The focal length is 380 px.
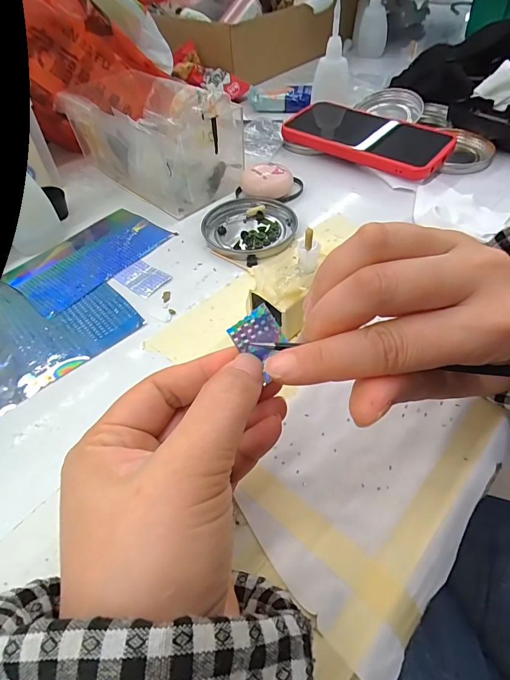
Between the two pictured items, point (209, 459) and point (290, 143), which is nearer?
point (209, 459)

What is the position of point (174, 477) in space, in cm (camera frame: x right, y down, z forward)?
(-2.3, 4.0, 11.1)

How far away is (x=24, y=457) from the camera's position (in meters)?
0.21

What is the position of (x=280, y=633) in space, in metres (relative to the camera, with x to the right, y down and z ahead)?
(0.006, 0.075, 0.097)

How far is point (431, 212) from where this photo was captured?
0.30m

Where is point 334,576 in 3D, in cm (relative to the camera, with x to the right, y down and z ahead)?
(3.4, 10.1, 16.1)

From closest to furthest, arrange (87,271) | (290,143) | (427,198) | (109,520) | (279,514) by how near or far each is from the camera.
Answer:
1. (109,520)
2. (279,514)
3. (87,271)
4. (427,198)
5. (290,143)

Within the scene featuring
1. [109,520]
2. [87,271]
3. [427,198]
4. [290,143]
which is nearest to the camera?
[109,520]

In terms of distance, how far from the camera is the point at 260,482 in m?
0.19

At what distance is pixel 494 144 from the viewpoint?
0.38m

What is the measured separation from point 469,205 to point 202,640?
1.183 ft

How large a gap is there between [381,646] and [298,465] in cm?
7.7

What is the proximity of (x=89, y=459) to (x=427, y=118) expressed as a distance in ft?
1.76

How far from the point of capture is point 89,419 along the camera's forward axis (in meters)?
0.22

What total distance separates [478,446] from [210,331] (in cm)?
16.8

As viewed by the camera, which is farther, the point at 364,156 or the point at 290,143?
the point at 290,143

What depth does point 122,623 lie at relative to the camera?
85mm

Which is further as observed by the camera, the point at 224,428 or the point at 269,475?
the point at 269,475

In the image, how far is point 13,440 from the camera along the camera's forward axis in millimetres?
213

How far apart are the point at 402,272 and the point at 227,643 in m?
0.12

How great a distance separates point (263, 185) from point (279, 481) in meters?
0.26

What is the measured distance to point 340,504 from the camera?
0.596ft

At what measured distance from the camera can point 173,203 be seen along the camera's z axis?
1.118ft
